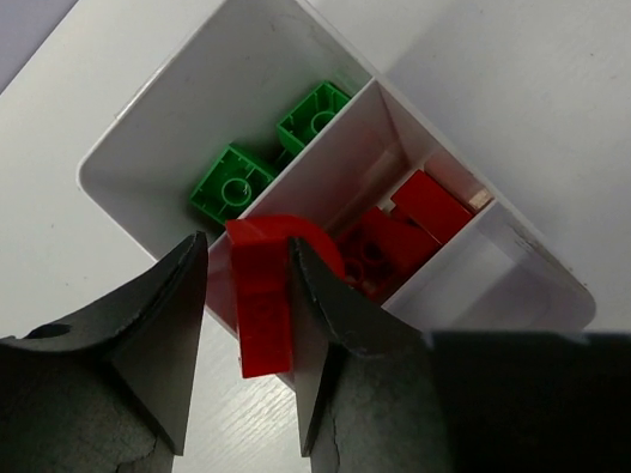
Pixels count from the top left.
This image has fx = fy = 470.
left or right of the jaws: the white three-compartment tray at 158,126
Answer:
Left
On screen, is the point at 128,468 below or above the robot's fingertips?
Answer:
Below
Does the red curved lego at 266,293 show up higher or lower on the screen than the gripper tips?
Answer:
Lower
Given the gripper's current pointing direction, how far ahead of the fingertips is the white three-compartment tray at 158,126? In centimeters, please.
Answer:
4.3 centimeters
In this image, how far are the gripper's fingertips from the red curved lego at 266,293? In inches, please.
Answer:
0.7 inches
